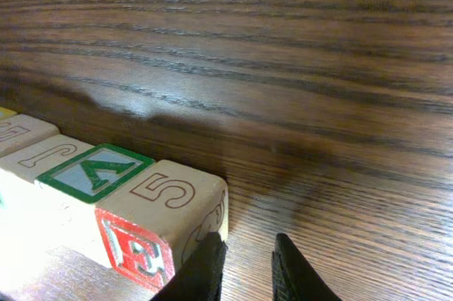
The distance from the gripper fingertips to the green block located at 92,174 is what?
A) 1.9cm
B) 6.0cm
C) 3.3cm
B)
